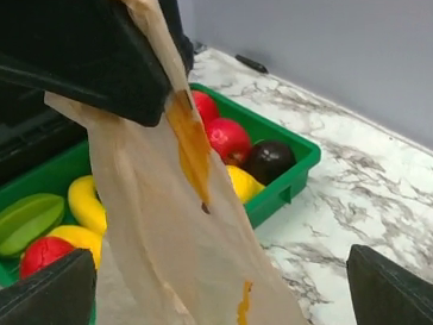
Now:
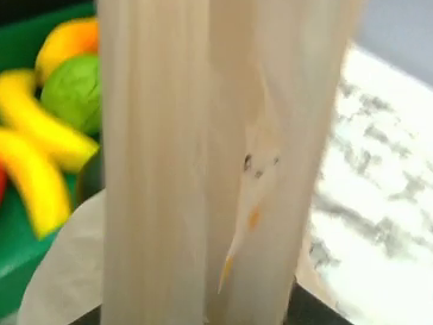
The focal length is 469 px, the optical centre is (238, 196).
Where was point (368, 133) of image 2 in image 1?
[354, 191]
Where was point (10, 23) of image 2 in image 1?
[75, 144]
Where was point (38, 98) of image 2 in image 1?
[100, 196]
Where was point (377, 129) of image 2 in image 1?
[362, 186]
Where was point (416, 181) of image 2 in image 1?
[393, 227]
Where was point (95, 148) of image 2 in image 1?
hidden
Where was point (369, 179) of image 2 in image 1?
[354, 230]
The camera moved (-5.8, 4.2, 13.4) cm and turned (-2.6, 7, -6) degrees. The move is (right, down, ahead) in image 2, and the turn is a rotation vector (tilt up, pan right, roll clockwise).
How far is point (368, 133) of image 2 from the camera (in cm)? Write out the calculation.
Same point in image 1: (354, 191)
Lens distortion: small
Corrected for the turn = (354, 191) rotated by (2.6, -7, 6) degrees = (296, 179)
Disparity in x = 296 − 368 = -72 px
Pixels from centre = 296 − 238 = 58 px
Depth = (focal length × move right − pixels from centre × move ahead) ÷ disparity = (469 × (-5.8) − 58 × 13.4) ÷ (-72) = (-2720.2 − 777.2) ÷ (-72) = -3497.4 ÷ (-72) = 48.6 cm
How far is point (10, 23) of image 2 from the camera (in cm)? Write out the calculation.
Same point in image 1: (75, 144)
Lens distortion: small
Corrected for the turn = (75, 144) rotated by (2.6, -7, 6) degrees = (14, 98)
Disparity in y = 98 − 23 = 75 px
Pixels from centre = 98 − 196 = -98 px
Depth = (focal length × move down − pixels from centre × move ahead) ÷ disparity = (469 × 4.2 − (-98) × 13.4) ÷ 75 = (1969.8 − (-1313.2)) ÷ 75 = 3283 ÷ 75 = 43.8 cm
